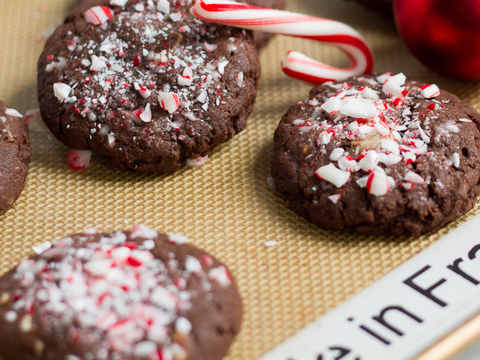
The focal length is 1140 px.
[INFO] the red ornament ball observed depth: 34.5 cm.
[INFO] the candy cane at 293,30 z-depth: 36.2 cm.
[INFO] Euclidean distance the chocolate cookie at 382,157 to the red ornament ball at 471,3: 5.6 cm.
